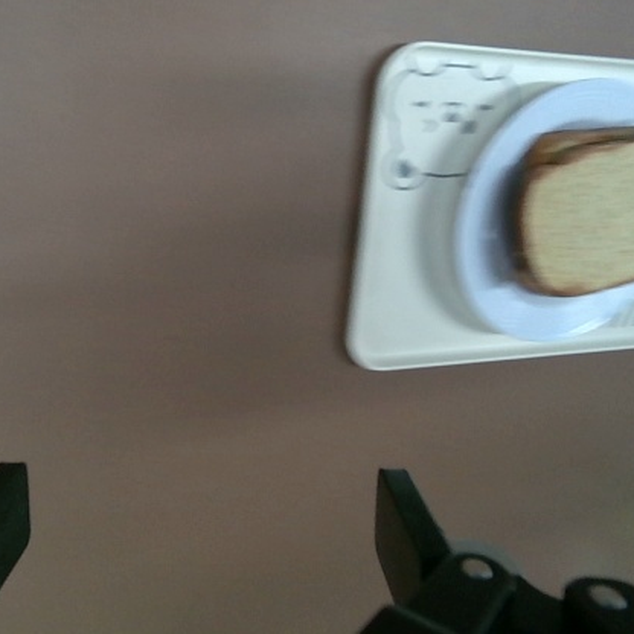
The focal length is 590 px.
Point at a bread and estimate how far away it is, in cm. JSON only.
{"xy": [607, 206], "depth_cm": 44.4}
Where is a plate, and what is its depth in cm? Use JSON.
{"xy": [518, 313], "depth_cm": 51.3}
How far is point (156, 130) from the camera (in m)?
0.412
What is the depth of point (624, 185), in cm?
44.2
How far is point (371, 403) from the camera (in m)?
0.530
